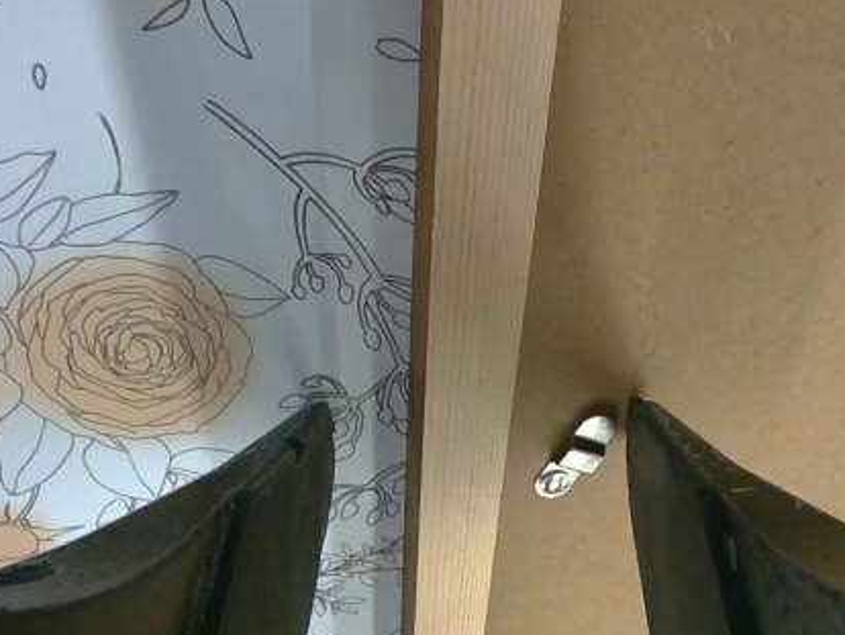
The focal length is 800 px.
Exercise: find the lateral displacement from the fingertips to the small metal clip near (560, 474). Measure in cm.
1.7 cm to the right
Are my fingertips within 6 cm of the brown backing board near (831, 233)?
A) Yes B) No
B
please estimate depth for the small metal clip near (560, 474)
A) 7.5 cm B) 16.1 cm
B
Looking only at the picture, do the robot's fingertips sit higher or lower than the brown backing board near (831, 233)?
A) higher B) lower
B
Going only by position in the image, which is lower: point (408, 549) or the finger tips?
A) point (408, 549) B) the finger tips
A
